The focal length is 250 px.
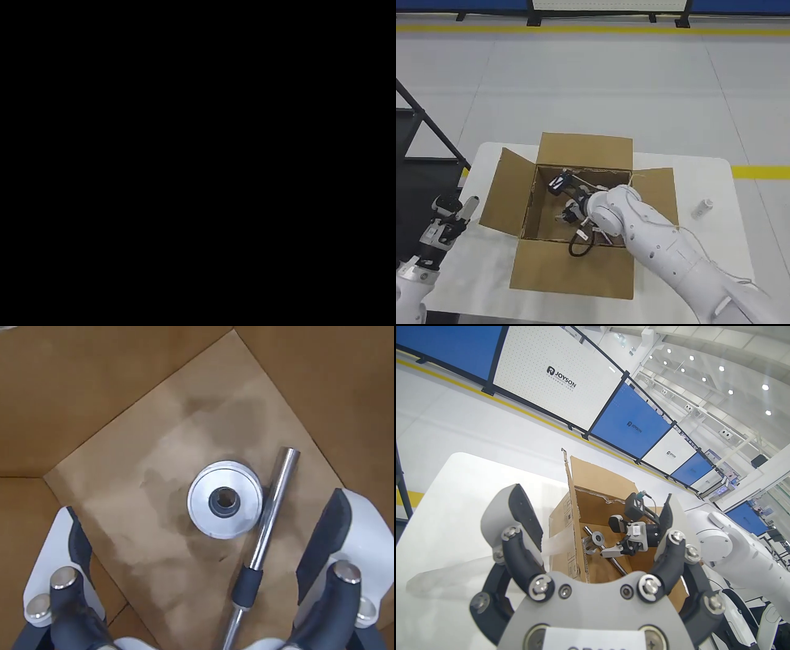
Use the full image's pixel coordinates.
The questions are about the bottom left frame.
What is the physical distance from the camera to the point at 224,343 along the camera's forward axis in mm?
212

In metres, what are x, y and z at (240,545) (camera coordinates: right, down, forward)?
(0.038, 0.054, 0.224)

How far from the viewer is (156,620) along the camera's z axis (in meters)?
0.237

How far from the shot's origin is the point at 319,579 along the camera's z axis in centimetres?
7.9

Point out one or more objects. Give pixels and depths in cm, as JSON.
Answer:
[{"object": "steel rod", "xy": [275, 496], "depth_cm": 20.6}]

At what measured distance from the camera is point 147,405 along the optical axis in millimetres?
224

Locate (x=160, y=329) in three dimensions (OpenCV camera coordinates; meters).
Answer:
(-0.025, -0.101, 0.161)

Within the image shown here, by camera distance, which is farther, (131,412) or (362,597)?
(131,412)

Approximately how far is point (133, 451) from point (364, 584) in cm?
19.8

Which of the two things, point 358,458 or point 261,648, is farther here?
point 358,458

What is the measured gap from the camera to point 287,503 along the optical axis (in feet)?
0.705

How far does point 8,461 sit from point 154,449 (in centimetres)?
10.6

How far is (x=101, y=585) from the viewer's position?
221mm

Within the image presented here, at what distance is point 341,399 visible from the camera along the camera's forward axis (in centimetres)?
13.7

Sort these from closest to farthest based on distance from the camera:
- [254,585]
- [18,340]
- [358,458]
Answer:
[18,340], [358,458], [254,585]

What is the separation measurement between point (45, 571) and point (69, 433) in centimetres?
14.0

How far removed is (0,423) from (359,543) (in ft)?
0.623

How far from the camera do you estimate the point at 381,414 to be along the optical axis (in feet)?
0.376
